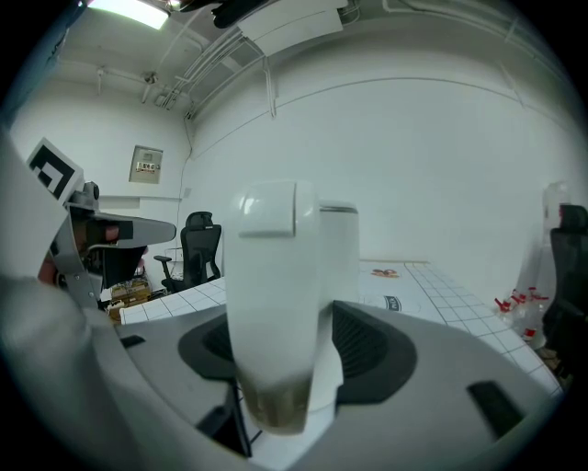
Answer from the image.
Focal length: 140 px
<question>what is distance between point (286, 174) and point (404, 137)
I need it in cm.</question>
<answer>86.7 centimetres</answer>
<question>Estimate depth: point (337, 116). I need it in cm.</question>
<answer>80.5 centimetres</answer>
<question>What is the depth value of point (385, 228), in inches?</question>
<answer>29.4 inches</answer>
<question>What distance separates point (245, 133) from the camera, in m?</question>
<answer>1.209 metres</answer>
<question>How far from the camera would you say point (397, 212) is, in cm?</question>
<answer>70.8 centimetres</answer>
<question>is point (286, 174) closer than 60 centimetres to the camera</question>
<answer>no</answer>
